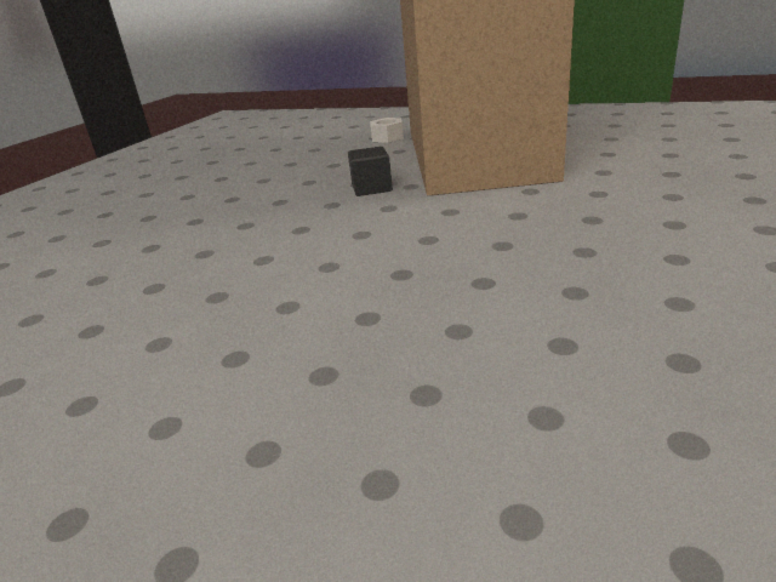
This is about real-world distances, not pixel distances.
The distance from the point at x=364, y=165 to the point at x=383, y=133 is 4.8 inches.
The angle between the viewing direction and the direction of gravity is 61°.
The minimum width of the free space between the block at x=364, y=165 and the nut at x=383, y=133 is 3.7 inches.
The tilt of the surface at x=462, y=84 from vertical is 0°.
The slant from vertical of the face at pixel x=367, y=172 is 0°.
